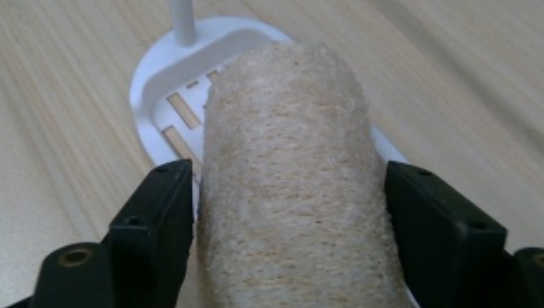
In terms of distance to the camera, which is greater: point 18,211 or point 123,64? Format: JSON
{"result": "point 123,64"}
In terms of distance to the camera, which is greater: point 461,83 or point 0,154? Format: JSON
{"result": "point 461,83"}
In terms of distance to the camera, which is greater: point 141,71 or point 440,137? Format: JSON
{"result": "point 440,137"}
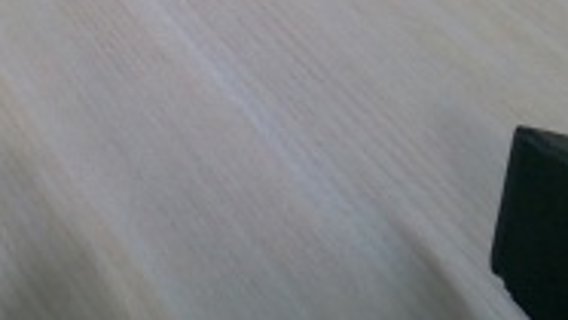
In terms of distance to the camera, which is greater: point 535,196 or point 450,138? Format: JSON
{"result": "point 450,138"}
